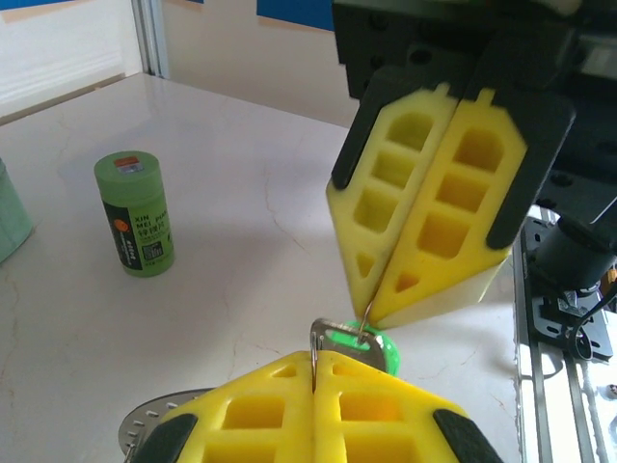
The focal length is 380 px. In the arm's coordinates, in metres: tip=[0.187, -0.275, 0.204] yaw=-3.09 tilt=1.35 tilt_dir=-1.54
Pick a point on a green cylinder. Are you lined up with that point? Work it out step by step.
Green cylinder: at (129, 178)
Going straight down, the gripper lands: below the picture
Error right in the picture ≈ -0.137 m
Error up in the picture ≈ 0.203 m
Picture right, in the arm's axes = (cos(yaw), sin(yaw)) = (cos(-3.09), sin(-3.09)) = (-0.999, -0.052)
Picture up, in the arm's axes = (-sin(yaw), cos(yaw)) = (0.052, -0.999)
Move = error right × picture right + error up × picture up = -0.137 × (-0.999, -0.052) + 0.203 × (0.052, -0.999) = (0.147, -0.196) m
New position = tip + move = (0.187, -0.275) + (0.147, -0.196) = (0.334, -0.471) m
Distance to move = √(0.147² + (-0.196)²) = 0.245 m
Lined up (within 0.02 m)? 0.245 ≥ 0.02, so no
